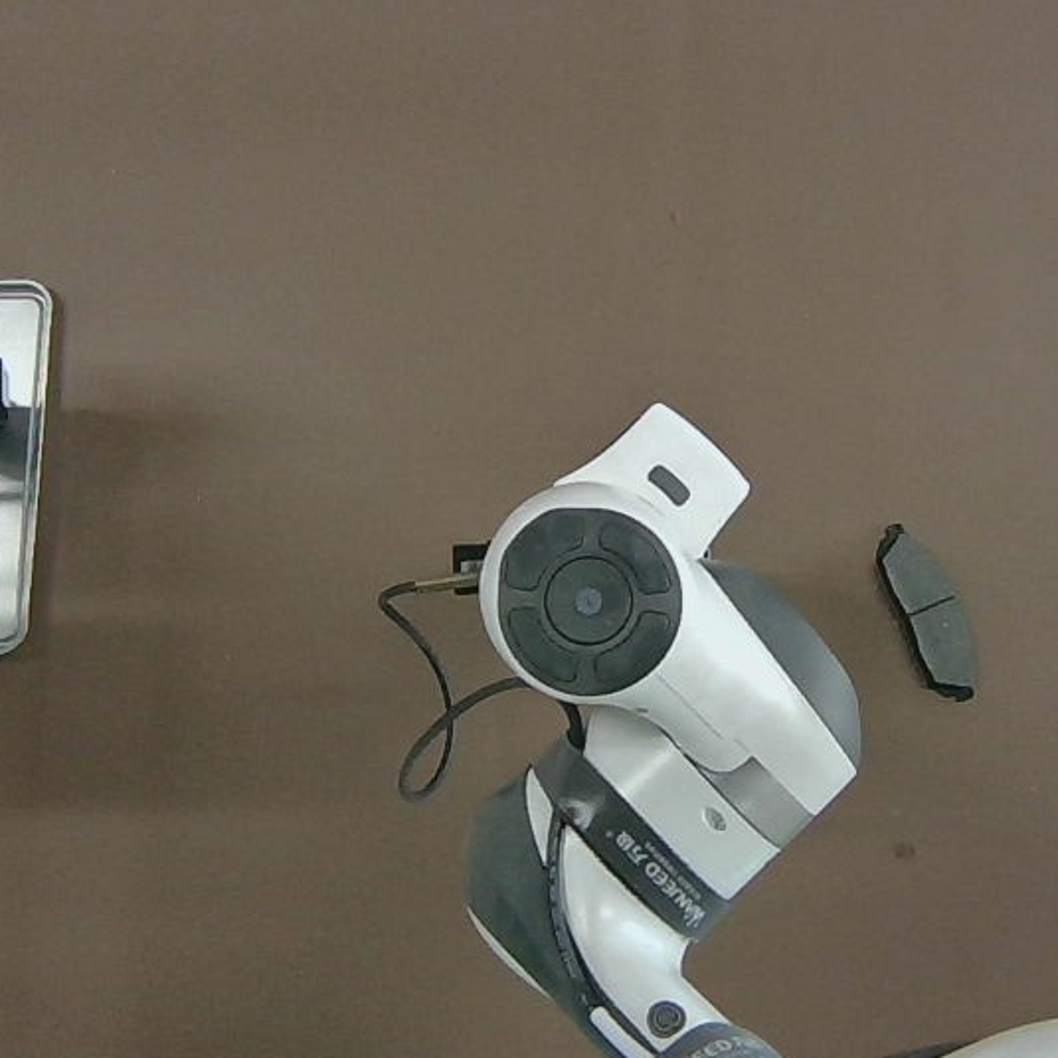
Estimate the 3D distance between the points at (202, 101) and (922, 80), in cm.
48.7
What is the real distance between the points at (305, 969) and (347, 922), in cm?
3.6
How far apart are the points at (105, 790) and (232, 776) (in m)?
0.078
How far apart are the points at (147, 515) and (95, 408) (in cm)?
8.1
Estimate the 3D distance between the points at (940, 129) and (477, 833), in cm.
59.1
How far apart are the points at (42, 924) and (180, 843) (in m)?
0.090
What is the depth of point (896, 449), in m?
0.883
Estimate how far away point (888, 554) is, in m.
0.863
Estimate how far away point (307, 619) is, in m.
0.862
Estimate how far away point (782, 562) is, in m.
0.871
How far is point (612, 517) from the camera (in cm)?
51.3
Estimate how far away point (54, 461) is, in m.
0.867
